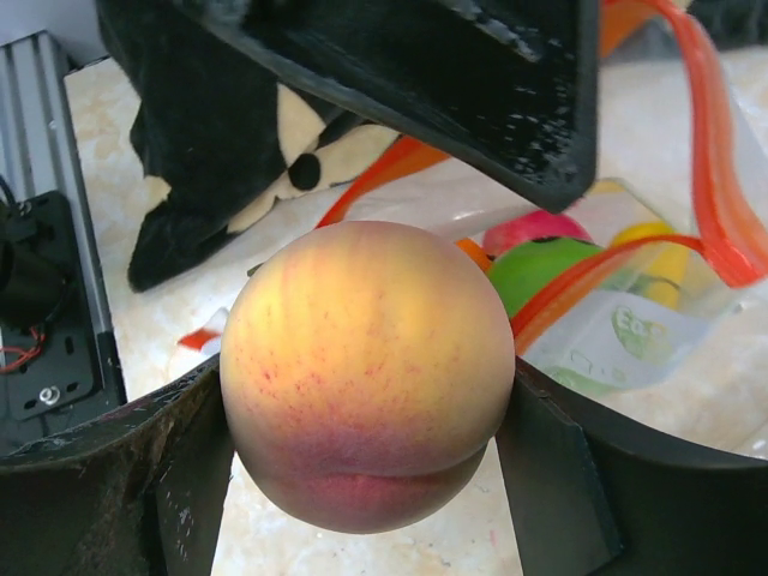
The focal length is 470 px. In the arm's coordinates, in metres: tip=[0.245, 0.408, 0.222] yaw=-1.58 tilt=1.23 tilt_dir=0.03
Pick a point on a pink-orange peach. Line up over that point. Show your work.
Pink-orange peach: pixel (369, 348)
Where the gripper would land: (372, 355)
Error right in the picture ≈ 0.005 m
Error up in the picture ≈ -0.011 m
Picture right, in the arm's axes = (cos(yaw), sin(yaw)) = (cos(-1.58), sin(-1.58)) = (-0.009, -1.000)
Picture up, in the arm's axes = (-sin(yaw), cos(yaw)) = (1.000, -0.009)
Move = error right · picture right + error up · picture up = 0.005 · (-0.009, -1.000) + (-0.011) · (1.000, -0.009) = (-0.011, -0.005) m
Goal = tip + move = (0.245, 0.408) + (-0.011, -0.005) = (0.234, 0.403) m
Distance to move = √((-0.011)² + (-0.005)²) = 0.012 m
Already lined up (within 0.02 m)? 0.012 < 0.02, so yes
